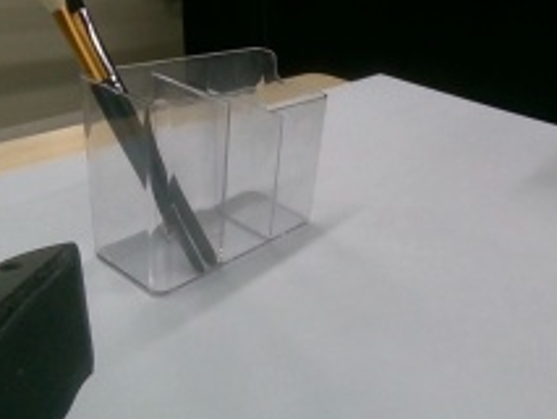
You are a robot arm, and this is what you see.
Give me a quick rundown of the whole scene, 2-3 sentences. A clear plastic holder with dividers stands on a white surface, with a few thin stick-like items leaning in its left section. A dark part, likely the gripper, shows at the lower left edge. The background is mostly black on the right, with a strip of light wood visible behind the white surface.
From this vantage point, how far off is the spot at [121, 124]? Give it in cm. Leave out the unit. 26.1
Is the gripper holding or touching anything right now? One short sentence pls Nothing can be seen held or touched by the dark gripper part at the lower left.
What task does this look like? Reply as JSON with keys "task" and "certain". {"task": "possibly putting thin stick-like items into, or taking them out of, a clear divided holder", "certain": false}
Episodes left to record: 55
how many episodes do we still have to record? 55 episodes
